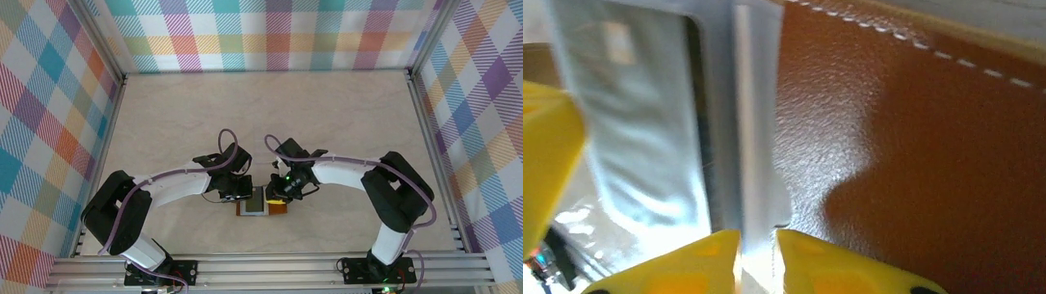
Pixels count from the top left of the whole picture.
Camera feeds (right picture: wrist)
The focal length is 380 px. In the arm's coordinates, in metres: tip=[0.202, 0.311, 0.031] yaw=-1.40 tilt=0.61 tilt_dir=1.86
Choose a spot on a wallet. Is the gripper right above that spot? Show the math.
Wallet: at (911, 144)
Spot straight below the gripper: (783, 217)
Error right in the picture ≈ 0.028 m
Error up in the picture ≈ 0.037 m
Picture right, in the arm's axes = (cos(yaw), sin(yaw)) = (cos(-1.40), sin(-1.40)) = (0.170, -0.985)
Picture up, in the arm's axes = (-sin(yaw), cos(yaw)) = (0.985, 0.170)
Move = error right × picture right + error up × picture up = 0.028 × (0.170, -0.985) + 0.037 × (0.985, 0.170) = (0.041, -0.021) m
New position = tip + move = (0.202, 0.311) + (0.041, -0.021) = (0.243, 0.290) m
Distance to move = √(0.041² + (-0.021)²) = 0.046 m
Lined up (within 0.02 m)? 0.046 ≥ 0.02, so no
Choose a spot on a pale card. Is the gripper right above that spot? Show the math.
Pale card: at (752, 116)
Spot straight below the gripper: (783, 217)
Error right in the picture ≈ -0.011 m
Error up in the picture ≈ 0.027 m
Picture right, in the arm's axes = (cos(yaw), sin(yaw)) = (cos(-1.40), sin(-1.40)) = (0.170, -0.985)
Picture up, in the arm's axes = (-sin(yaw), cos(yaw)) = (0.985, 0.170)
Move = error right × picture right + error up × picture up = -0.011 × (0.170, -0.985) + 0.027 × (0.985, 0.170) = (0.025, 0.015) m
New position = tip + move = (0.202, 0.311) + (0.025, 0.015) = (0.227, 0.326) m
Distance to move = √(0.025² + 0.015²) = 0.029 m
Lined up (within 0.02 m)? 0.029 ≥ 0.02, so no
